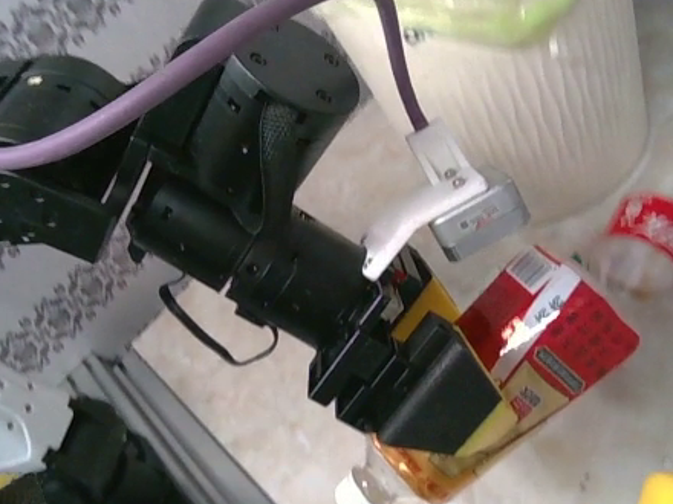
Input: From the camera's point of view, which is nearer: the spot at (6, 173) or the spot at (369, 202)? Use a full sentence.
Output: Depth-wise, of the spot at (6, 173) and the spot at (369, 202), the nearer is the spot at (6, 173).
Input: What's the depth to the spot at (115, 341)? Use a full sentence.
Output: The distance between the lens and the spot at (115, 341) is 853 mm.
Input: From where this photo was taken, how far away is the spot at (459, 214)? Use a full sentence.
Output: The distance between the lens and the spot at (459, 214) is 269 mm.
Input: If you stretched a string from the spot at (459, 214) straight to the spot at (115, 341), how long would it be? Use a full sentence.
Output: The estimated distance from the spot at (115, 341) to the spot at (459, 214) is 706 mm.
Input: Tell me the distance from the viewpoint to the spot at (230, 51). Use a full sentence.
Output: The camera is separated from the spot at (230, 51) by 194 mm.
